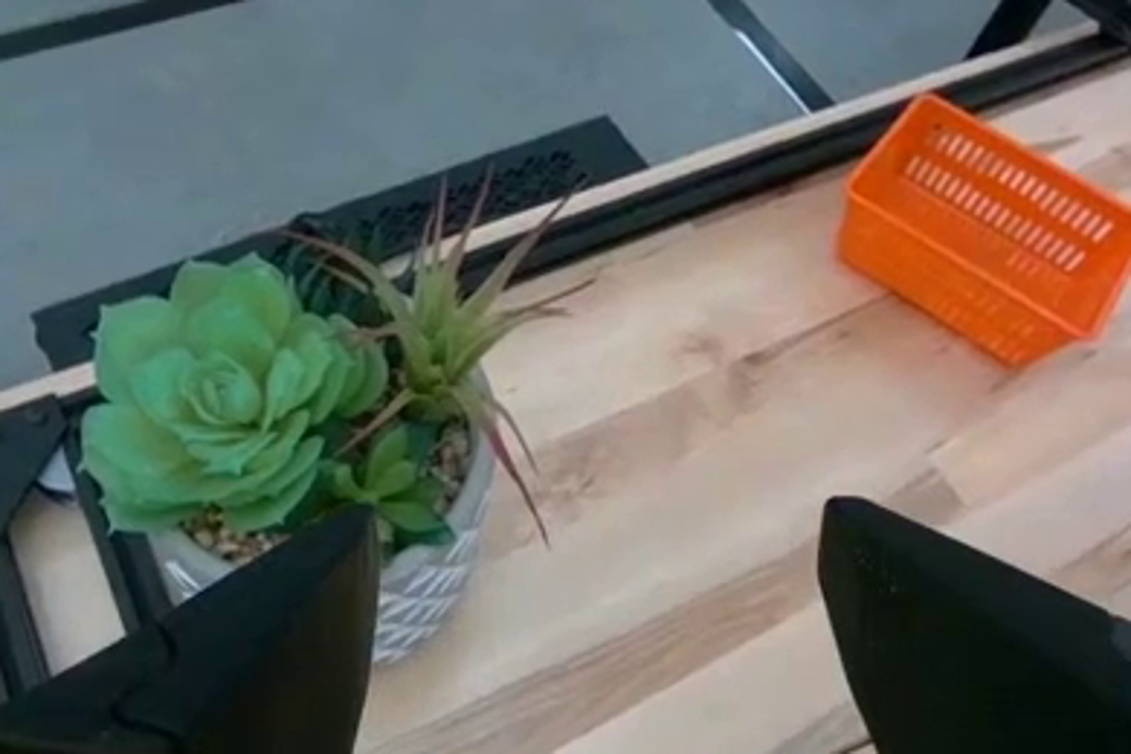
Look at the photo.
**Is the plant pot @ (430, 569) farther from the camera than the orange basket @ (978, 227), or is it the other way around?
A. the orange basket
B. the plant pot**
A. the orange basket

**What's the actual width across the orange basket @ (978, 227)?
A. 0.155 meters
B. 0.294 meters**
A. 0.155 meters

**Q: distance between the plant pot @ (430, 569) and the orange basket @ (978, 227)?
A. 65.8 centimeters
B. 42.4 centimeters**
B. 42.4 centimeters

